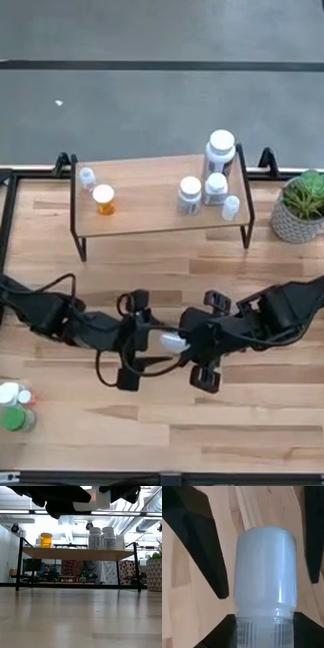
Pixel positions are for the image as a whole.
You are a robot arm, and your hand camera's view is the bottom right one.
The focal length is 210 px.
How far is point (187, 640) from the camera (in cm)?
28.0
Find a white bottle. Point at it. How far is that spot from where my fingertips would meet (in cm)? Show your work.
Where the fingertips would meet: pixel (264, 622), depth ~ 10.9 cm
White bottle: pixel (266, 586), depth ~ 10.2 cm
Ahead = object depth - fingertip depth = 10.2 - 10.9 = -0.7 cm
Right of the fingertips ~ 0.0 cm
Down from the fingertips ~ -1.8 cm
Total distance = sqrt(ahead**2 + right**2 + down**2) = sqrt((-0.7)**2 + 0.0**2 + (-1.8)**2) = 1.9 cm
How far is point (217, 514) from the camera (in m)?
0.32
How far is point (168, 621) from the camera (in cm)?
29.0
